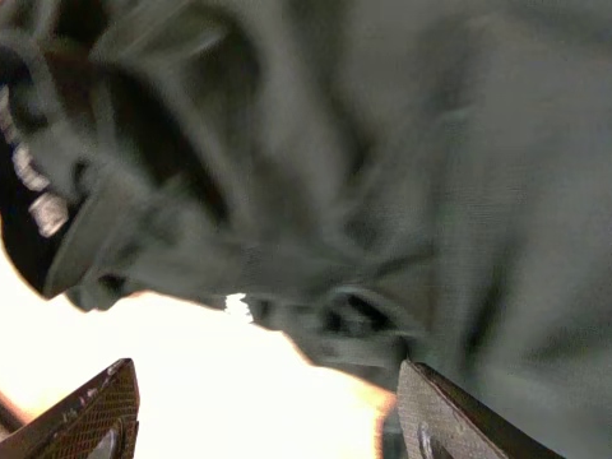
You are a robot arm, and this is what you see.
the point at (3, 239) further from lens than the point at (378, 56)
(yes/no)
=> Yes.
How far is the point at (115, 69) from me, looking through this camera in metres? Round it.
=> 0.15 m.
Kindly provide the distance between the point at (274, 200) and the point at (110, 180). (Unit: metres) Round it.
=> 0.07 m.
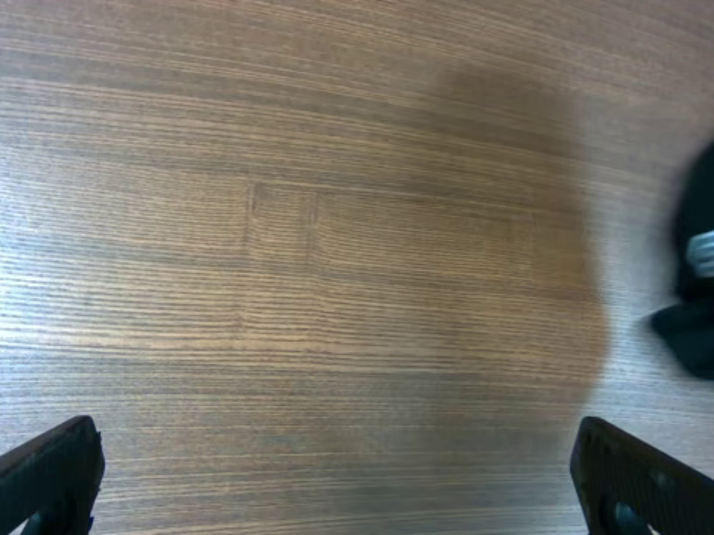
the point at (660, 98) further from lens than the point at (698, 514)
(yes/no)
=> Yes.
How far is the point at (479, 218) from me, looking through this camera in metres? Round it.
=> 0.32 m.
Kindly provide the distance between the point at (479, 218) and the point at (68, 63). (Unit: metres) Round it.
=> 0.25 m.
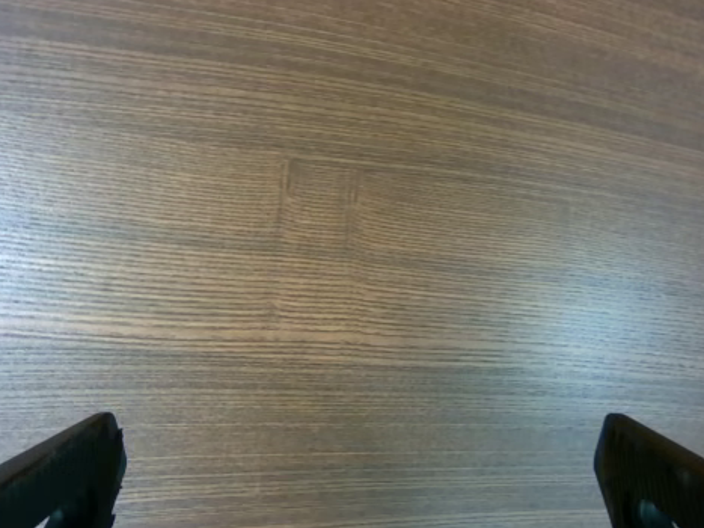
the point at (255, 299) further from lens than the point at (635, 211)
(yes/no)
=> No.
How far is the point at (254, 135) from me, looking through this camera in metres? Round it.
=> 0.25 m.
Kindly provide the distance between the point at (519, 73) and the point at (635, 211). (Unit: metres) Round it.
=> 0.12 m.
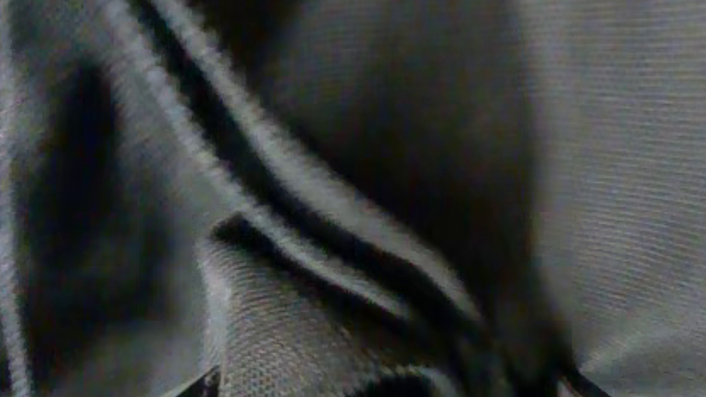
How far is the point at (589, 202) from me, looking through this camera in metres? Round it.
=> 0.08 m.
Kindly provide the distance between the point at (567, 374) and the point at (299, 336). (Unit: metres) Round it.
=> 0.04 m.
